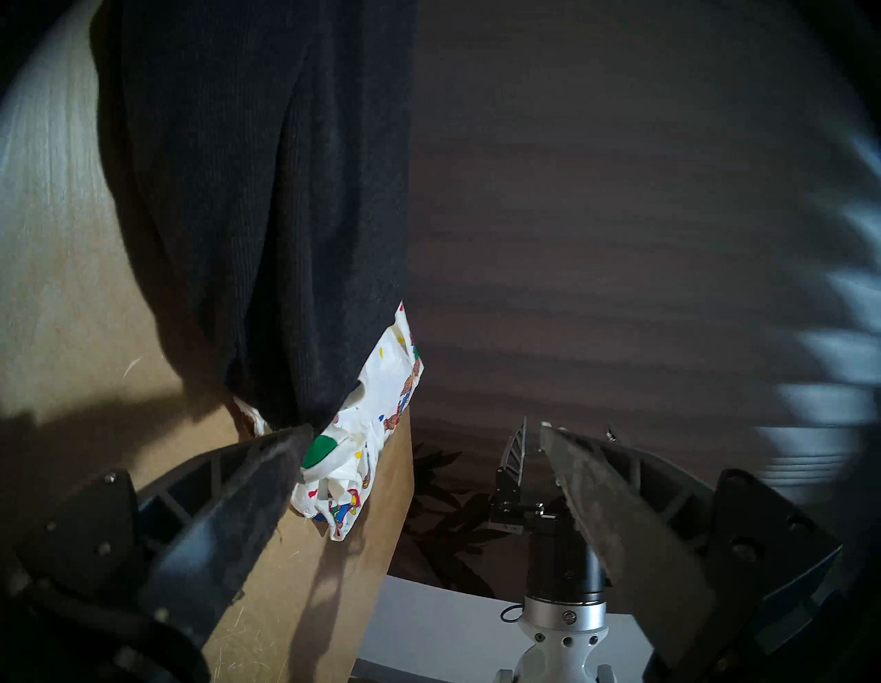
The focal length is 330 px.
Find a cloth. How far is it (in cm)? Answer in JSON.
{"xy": [341, 459], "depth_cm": 20.4}
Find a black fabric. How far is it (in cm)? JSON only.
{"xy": [267, 110], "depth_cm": 10.7}
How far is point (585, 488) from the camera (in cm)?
8.5
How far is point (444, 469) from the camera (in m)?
1.477
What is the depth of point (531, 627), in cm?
24.0
